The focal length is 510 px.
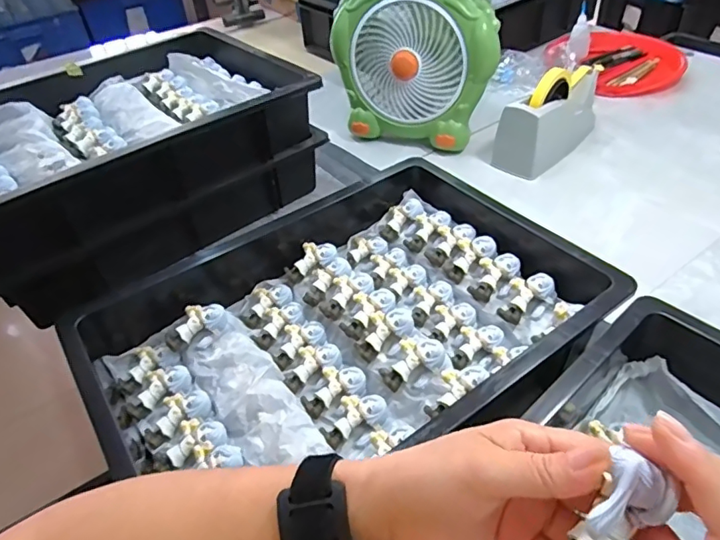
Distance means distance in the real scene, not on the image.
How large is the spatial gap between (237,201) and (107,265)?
0.174m

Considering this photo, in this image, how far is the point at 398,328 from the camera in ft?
1.573

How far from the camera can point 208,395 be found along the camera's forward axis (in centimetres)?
47.7

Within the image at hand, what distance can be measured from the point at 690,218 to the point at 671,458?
586mm

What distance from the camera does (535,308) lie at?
0.512 metres

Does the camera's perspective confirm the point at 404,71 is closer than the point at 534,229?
No

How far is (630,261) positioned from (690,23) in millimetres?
2155

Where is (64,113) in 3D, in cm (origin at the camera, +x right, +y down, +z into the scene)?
(-45.4, -24.0, 78.1)

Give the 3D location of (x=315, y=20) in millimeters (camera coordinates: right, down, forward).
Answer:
(-108, -609, 1239)

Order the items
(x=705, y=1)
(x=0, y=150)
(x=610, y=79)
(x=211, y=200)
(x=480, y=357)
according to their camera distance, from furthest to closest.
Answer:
1. (x=705, y=1)
2. (x=610, y=79)
3. (x=0, y=150)
4. (x=211, y=200)
5. (x=480, y=357)

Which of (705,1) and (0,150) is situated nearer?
(0,150)

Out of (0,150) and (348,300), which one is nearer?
(348,300)

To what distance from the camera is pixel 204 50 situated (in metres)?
0.861

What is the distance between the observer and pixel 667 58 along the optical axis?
1009 millimetres

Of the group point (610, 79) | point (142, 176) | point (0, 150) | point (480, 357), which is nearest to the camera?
point (480, 357)

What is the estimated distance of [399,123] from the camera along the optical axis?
0.836 meters

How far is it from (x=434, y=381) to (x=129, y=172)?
0.393 meters

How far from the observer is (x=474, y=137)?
853 millimetres

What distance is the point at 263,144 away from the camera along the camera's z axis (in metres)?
0.644

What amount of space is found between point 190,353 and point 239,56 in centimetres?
57.4

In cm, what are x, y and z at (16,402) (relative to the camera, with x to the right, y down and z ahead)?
(-109.9, 42.4, 162.7)

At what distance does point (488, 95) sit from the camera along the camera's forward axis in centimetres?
99.1

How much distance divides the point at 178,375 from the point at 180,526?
246 mm
